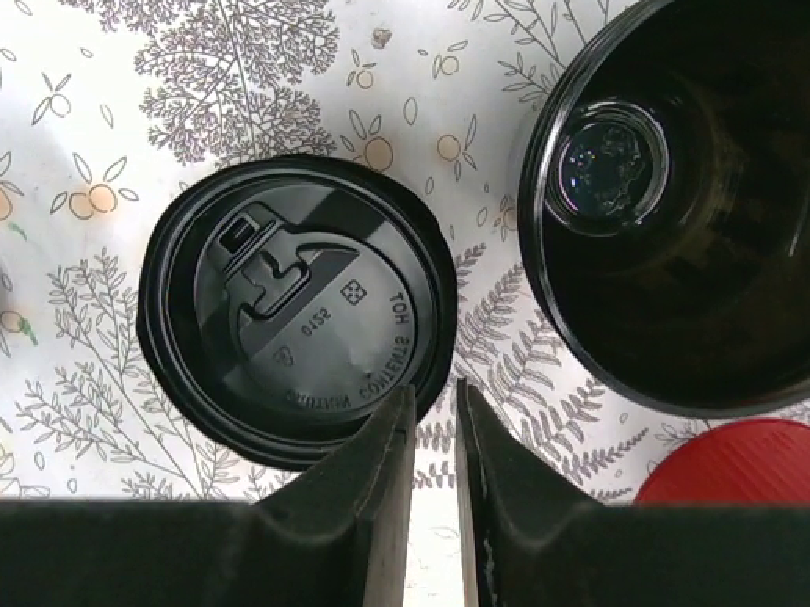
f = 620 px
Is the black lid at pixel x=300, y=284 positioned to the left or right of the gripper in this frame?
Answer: left
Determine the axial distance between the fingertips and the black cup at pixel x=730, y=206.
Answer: 66 millimetres
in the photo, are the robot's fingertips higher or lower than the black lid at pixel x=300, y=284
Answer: lower
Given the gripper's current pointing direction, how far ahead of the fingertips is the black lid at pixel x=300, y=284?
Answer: 42 millimetres
